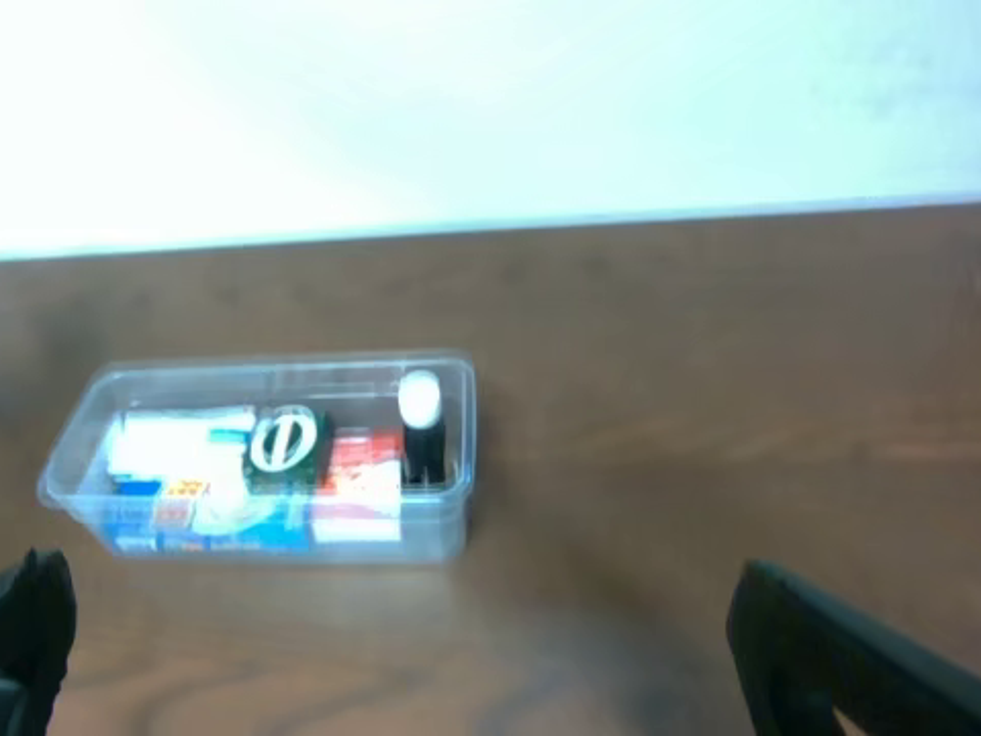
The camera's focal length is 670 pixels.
How far ahead of your fingertips is the container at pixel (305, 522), counting only the way the gripper faces, in m? Return JSON.

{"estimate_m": 0.309}

which way to nudge the arm for the container, left or right
Return JSON.

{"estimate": "left"}

